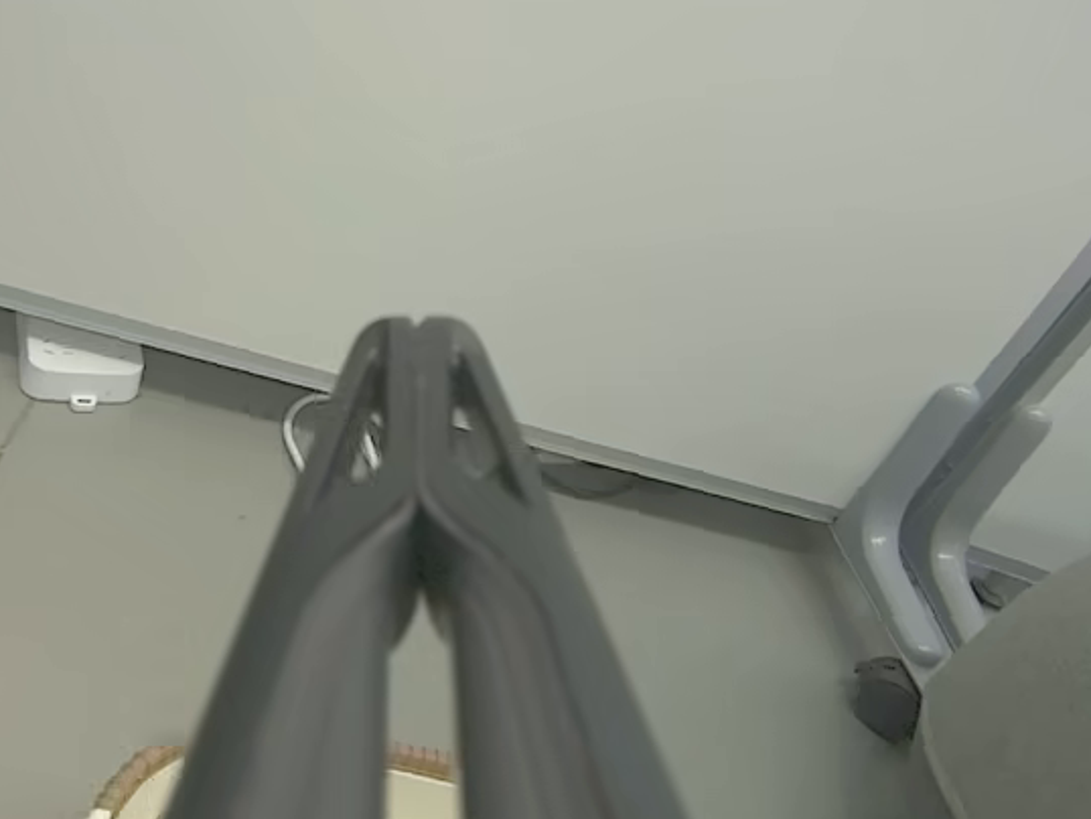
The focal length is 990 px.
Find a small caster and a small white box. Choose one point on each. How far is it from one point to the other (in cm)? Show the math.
Small caster: at (881, 680), depth ~ 82.5 cm
Small white box: at (80, 365), depth ~ 80.8 cm
Gap across the image ~ 71.8 cm
Depth gap = 82.5 - 80.8 = 1.7 cm
Straight-line distance = sqrt(gap across the image**2 + depth gap**2) = sqrt(71.8**2 + 1.7**2) = 71.8 cm
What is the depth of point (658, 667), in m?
0.794
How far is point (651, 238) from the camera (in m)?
0.769
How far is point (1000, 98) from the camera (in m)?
0.715
